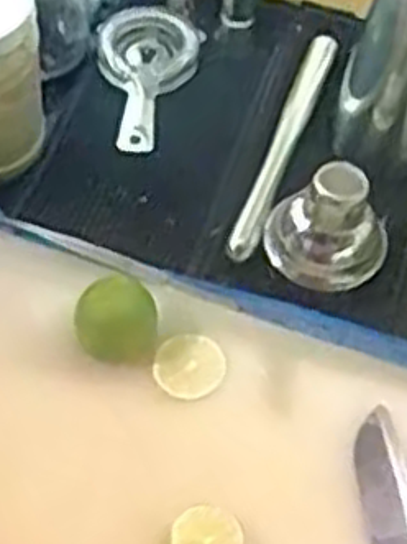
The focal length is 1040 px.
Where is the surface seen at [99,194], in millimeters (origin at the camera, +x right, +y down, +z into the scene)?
(-79, -58, 792)

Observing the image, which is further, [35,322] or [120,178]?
[120,178]

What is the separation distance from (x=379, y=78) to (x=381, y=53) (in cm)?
1.7

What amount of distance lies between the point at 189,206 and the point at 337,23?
225mm

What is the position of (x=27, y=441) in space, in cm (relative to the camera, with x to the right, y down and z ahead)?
(-11.8, 11.3, 68.0)

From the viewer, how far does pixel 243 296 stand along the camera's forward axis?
0.739 meters

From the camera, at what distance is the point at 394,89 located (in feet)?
2.525

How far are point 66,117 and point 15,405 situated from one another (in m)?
0.256

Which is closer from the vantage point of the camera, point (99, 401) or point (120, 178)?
point (99, 401)

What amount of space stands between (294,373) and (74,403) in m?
0.151

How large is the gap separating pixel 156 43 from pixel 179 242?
0.197 meters

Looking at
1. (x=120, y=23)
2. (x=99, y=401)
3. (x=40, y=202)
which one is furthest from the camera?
(x=120, y=23)

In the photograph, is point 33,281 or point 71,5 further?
point 71,5

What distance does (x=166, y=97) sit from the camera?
0.848 m

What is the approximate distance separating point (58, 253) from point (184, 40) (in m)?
0.235

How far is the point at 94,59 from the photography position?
0.860 m

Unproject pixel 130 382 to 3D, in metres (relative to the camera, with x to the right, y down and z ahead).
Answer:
(-0.049, 0.074, 0.692)

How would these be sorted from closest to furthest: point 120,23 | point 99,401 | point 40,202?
point 99,401 < point 40,202 < point 120,23

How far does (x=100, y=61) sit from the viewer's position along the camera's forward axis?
85.7cm

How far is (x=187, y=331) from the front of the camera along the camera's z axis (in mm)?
716

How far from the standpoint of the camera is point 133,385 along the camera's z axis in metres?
0.692

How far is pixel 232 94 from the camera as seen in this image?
0.843m

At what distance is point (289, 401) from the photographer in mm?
703
